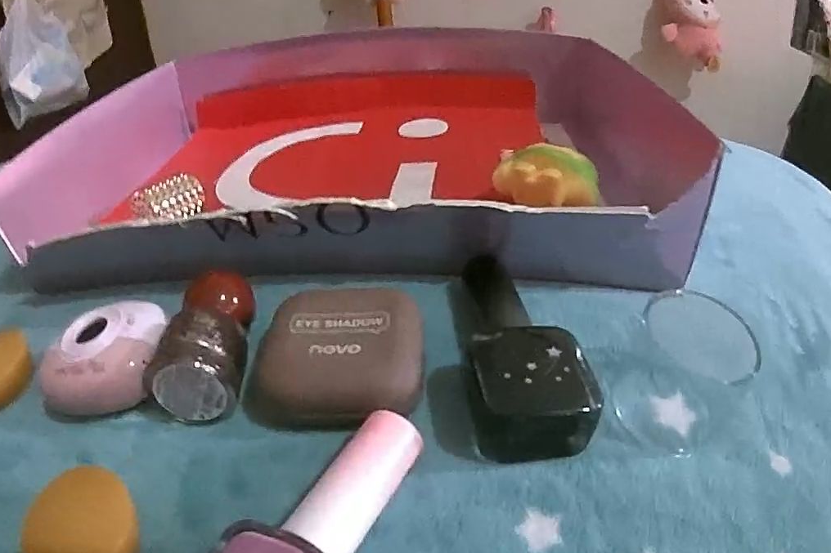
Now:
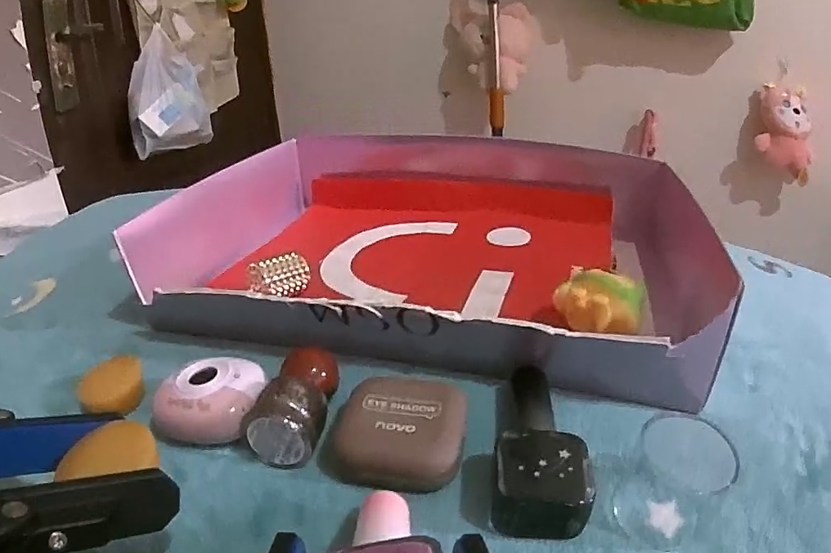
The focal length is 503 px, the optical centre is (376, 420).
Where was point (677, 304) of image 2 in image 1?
[628, 181]
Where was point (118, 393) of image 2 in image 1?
[3, 375]
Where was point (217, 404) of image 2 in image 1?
[112, 361]
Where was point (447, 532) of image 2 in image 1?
[427, 474]
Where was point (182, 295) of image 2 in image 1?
[59, 242]
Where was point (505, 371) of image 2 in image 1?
[454, 265]
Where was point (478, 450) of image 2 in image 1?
[442, 362]
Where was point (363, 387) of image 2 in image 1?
[287, 307]
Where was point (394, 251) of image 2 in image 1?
[297, 158]
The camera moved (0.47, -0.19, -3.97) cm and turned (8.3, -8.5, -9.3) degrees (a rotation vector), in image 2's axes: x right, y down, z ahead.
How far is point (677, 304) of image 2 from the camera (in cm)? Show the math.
In image 1: (628, 181)
Lens distortion: too large to triangulate
Depth ≈ 25.1 cm
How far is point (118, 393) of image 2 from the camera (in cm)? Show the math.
In image 1: (3, 375)
Lens distortion: too large to triangulate
Depth ≈ 22.1 cm
